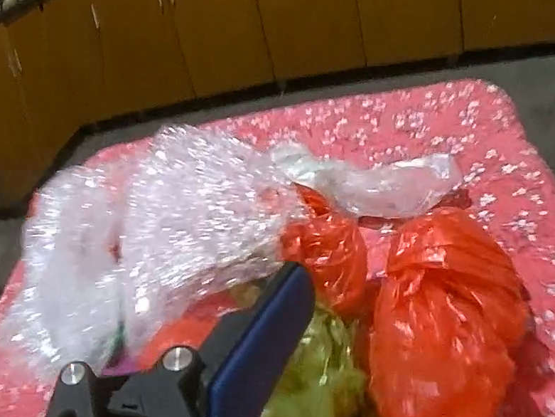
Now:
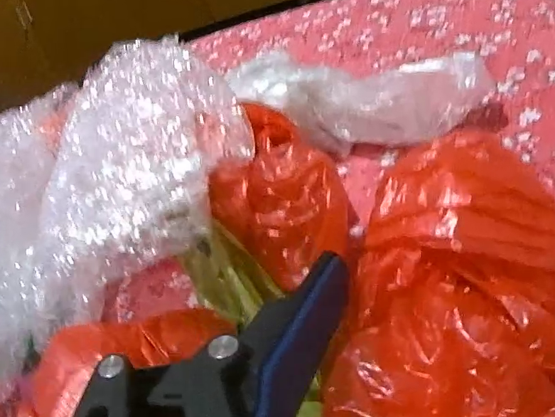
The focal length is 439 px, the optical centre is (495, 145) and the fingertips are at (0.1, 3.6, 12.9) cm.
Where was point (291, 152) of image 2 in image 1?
[330, 218]
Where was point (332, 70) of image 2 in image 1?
[344, 162]
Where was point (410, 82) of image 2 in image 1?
[402, 174]
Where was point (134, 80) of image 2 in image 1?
[201, 158]
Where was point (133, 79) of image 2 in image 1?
[200, 157]
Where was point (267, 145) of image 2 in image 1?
[313, 213]
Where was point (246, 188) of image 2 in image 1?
[299, 241]
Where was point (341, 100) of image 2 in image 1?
[353, 185]
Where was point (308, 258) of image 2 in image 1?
[341, 288]
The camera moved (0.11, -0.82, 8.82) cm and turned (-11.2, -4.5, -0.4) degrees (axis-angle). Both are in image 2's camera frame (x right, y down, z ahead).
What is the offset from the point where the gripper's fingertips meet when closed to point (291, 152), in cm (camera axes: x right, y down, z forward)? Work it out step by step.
Same point in image 1: (330, 218)
Lens distortion: large, but it mostly cancels out here
Corrected for the turn = (330, 218) rotated by (11.2, 4.5, 0.4) degrees = (370, 130)
Parallax in x = 370 - 291 = 79 px
Pixels from centre = 370 - 495 = -125 px
Depth = (focal length · move right - pixels from centre · move ahead) / parallax = (439 · 0.11 - (-125) · 8.82) / 79 = (48.29 - (-1102.5)) / 79 = 1150.79 / 79 = 14.6 cm
Right of the camera ≈ -7.4 cm
Down from the camera ≈ 0.3 cm
From the fingertips = (right, down, depth) - fingertips = (-7.4, 0.3, 14.6) - (0.1, 3.6, 12.9) = (-7.5, -3.3, 1.7) cm
Is that point where the fingertips would close? no
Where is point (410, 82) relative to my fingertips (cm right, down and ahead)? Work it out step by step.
Same point in image 1: (402, 174)
Lens distortion: small
Corrected for the turn = (402, 174) rotated by (11.2, 4.5, 0.4) degrees = (437, 87)
Parallax in x = 437 - 410 = 27 px
Pixels from centre = 437 - 495 = -58 px
Depth = (focal length · move right - pixels from centre · move ahead) / parallax = (439 · 0.11 - (-58) · 8.82) / 27 = (48.29 - (-511.56)) / 27 = 559.85 / 27 = 20.7 cm
Right of the camera = (x - centre x) · depth / focal length = (410 - 495) · 20.7 / 439 = -4.0 cm
Down from the camera = (y - centre y) · depth / focal length = (82 - 145) · 20.7 / 439 = -3.0 cm
From the fingertips = (right, down, depth) - fingertips = (-4.0, -3.0, 20.7) - (0.1, 3.6, 12.9) = (-4.1, -6.6, 7.8) cm
Is that point where the fingertips would close? no
